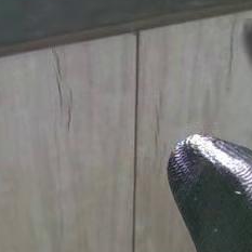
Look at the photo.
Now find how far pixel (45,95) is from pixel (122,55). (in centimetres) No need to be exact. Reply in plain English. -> The segment joining pixel (122,55) and pixel (45,95) has a length of 11 cm.
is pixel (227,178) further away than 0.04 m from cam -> yep
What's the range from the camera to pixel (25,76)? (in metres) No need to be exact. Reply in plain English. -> From the viewpoint of this photo, pixel (25,76) is 0.53 m away.
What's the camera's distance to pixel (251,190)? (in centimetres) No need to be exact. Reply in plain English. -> Measured from the camera, pixel (251,190) is 8 cm away.
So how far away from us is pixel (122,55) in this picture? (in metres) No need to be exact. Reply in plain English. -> The estimated depth of pixel (122,55) from the camera is 0.57 m.
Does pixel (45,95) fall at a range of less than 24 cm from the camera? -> nope
